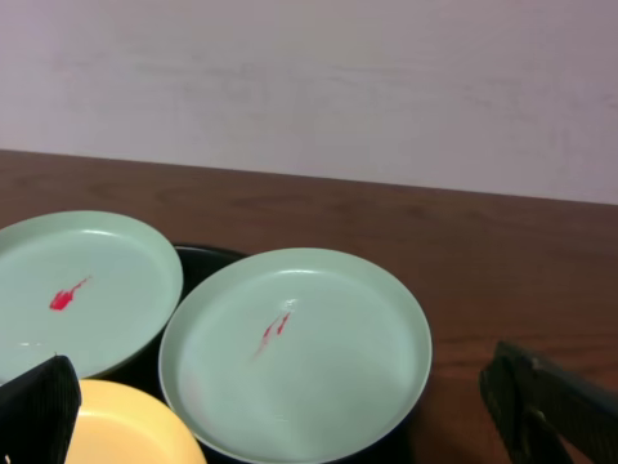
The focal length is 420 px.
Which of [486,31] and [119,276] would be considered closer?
[119,276]

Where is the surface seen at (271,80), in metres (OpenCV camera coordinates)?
(-0.052, -0.204, 0.559)

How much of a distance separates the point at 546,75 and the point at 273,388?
515 millimetres

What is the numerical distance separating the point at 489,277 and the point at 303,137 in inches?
12.12

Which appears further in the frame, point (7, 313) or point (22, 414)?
point (7, 313)

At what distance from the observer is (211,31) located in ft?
1.729

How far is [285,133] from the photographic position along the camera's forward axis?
0.597 meters

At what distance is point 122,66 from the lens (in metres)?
0.550

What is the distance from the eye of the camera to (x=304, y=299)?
1.116 feet

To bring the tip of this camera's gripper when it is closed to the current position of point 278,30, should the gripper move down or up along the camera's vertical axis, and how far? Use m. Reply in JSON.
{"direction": "up", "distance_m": 0.291}

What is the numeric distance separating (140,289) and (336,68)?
0.382m

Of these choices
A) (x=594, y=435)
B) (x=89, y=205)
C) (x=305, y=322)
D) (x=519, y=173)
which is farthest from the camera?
(x=519, y=173)

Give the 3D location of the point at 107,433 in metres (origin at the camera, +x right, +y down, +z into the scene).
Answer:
(-0.122, 0.122, 0.241)

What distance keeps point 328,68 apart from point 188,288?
0.355 meters

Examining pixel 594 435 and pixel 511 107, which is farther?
pixel 511 107

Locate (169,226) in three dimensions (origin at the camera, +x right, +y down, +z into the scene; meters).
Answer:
(-0.161, -0.007, 0.467)

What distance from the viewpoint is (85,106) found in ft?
1.903

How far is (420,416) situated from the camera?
0.941ft

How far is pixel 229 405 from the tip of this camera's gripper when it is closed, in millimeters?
194

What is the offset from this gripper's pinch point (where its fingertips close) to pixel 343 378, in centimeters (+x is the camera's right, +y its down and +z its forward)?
(3.2, 6.4, 19.2)

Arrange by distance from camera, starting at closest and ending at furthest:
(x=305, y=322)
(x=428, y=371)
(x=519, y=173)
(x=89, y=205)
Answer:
1. (x=428, y=371)
2. (x=305, y=322)
3. (x=89, y=205)
4. (x=519, y=173)

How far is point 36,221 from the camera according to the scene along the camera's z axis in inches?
14.10

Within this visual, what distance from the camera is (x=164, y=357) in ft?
0.905

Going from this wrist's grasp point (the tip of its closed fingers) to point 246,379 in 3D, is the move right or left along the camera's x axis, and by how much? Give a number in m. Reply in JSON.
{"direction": "left", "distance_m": 0.034}

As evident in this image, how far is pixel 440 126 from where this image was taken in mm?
586

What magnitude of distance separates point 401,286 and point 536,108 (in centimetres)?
39.3

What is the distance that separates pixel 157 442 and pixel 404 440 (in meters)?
0.151
